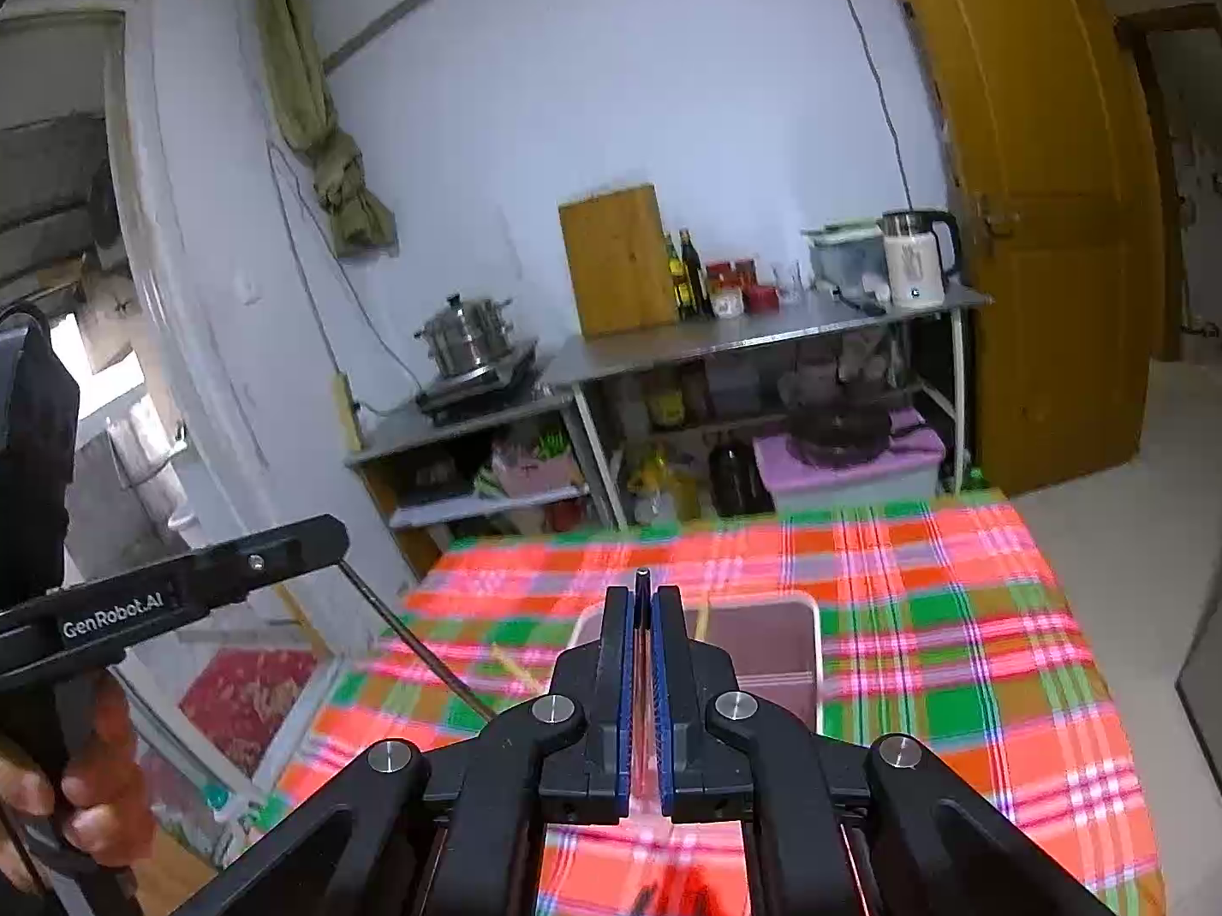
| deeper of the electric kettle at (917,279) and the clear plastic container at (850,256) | clear plastic container |
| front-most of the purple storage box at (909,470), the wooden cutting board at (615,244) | purple storage box |
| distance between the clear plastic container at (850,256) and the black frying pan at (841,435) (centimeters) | 50.5 |
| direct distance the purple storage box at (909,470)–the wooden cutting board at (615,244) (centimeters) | 108.2 |
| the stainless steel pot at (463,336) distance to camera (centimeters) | 139.5 |
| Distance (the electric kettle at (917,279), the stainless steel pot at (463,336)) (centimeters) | 120.9 |
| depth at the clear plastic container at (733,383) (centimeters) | 158.8 |
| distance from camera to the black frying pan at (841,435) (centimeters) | 136.1 |
